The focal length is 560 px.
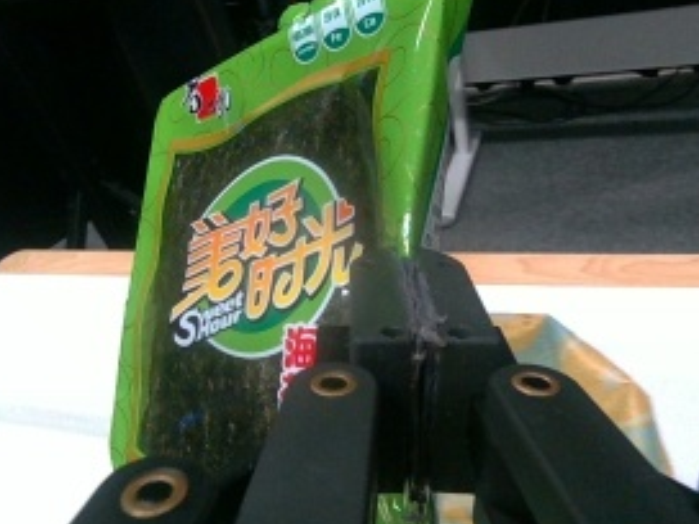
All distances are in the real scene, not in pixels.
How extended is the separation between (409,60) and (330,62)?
0.027m

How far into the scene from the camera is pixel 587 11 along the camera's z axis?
1546mm

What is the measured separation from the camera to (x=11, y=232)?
1445 millimetres

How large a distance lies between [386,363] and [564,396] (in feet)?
0.076

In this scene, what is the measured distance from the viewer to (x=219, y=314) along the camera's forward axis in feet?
0.434

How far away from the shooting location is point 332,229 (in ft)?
0.368

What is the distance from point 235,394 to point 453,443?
5.8cm

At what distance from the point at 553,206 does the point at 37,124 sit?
140.6cm

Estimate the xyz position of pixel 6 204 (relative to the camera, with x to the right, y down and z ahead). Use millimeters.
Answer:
(-883, -149, 1428)

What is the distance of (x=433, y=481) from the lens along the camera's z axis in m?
0.079

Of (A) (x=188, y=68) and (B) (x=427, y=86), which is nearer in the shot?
(B) (x=427, y=86)

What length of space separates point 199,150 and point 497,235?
1.395m

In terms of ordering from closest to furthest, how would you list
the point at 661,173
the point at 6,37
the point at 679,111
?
1. the point at 6,37
2. the point at 661,173
3. the point at 679,111

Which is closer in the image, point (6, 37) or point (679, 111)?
point (6, 37)

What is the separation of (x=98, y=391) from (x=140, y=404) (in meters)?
0.340

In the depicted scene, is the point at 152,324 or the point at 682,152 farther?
the point at 682,152

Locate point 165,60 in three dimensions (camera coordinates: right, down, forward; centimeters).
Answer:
(-48.4, -53.1, 147.3)

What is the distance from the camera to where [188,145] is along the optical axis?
0.550ft

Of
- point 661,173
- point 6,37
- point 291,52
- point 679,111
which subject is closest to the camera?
point 291,52

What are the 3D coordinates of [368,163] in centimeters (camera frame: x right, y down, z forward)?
(0.4, -1.9, 11.0)

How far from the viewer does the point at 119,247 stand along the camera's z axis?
1712 millimetres

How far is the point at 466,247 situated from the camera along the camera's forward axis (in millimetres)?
1477

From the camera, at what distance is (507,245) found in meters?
1.450
